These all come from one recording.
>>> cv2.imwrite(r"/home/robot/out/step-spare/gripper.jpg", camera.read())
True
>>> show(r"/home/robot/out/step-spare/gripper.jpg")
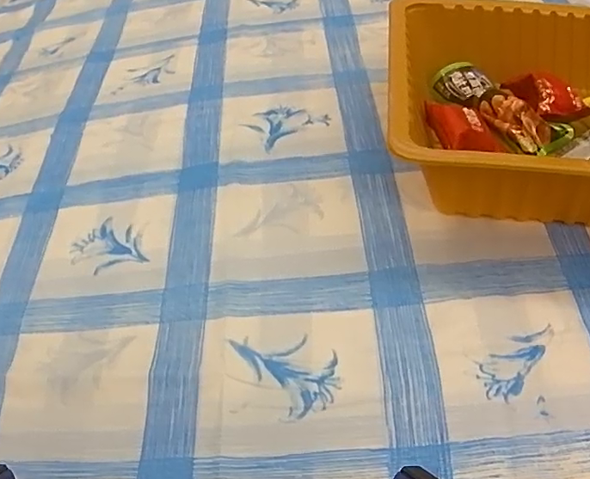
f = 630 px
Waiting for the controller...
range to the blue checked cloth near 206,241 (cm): 40.6
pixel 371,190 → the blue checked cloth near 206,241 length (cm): 11.3
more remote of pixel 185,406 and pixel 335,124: pixel 335,124
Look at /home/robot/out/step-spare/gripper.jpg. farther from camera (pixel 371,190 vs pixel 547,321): pixel 371,190
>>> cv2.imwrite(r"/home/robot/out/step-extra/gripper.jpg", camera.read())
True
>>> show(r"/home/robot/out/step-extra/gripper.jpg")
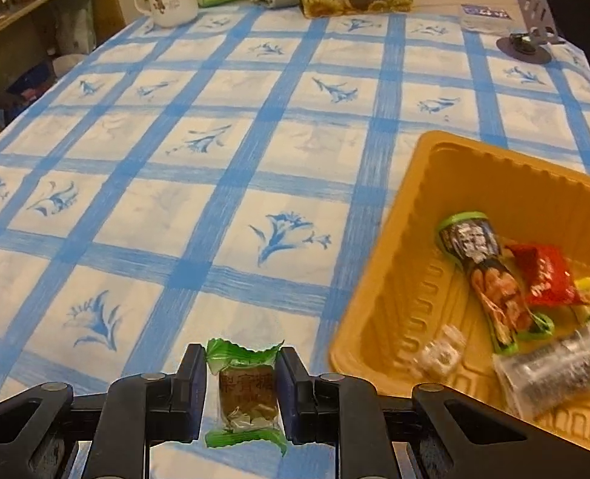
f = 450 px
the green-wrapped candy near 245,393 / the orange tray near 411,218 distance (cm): 19.5
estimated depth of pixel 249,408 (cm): 12.0
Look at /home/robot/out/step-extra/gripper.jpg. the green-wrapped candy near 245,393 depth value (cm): 12.1
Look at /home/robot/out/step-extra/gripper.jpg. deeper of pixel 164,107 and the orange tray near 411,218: pixel 164,107
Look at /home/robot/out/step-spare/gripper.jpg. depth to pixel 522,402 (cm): 30.4
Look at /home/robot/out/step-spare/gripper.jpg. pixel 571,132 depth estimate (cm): 42.1
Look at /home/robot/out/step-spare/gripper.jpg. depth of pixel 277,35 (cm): 59.6
